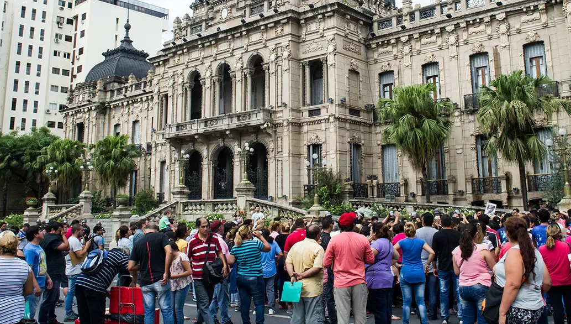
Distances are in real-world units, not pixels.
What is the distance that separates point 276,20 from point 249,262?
995 inches

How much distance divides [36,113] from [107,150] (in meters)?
38.7

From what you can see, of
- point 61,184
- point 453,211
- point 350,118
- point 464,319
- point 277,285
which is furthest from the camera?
point 61,184

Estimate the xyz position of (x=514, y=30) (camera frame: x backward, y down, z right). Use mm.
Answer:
(-28501, -7080, 12338)

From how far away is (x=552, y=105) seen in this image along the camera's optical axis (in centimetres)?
2186

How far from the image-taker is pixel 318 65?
3405 cm

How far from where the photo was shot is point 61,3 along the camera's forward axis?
259 feet

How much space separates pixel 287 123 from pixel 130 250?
20.9 metres

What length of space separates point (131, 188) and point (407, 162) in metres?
26.5

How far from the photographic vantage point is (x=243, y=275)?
34.2 ft

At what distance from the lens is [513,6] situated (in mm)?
28257

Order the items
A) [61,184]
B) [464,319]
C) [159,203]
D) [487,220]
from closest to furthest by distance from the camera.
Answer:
[464,319] < [487,220] < [159,203] < [61,184]

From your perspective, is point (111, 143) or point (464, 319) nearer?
point (464, 319)

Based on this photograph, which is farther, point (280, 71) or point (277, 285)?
point (280, 71)

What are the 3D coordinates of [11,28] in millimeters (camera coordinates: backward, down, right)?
(-73235, -17206, -35018)

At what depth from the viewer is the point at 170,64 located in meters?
40.2

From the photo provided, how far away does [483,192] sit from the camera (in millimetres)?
28511

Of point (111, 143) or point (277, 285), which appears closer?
point (277, 285)

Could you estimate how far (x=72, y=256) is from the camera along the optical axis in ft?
36.1

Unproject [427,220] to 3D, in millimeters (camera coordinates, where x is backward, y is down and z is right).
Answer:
(-10762, 1163, 2799)

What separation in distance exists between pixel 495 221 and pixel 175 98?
3069 cm

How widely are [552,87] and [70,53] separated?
227 feet

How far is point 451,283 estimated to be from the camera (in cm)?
1073
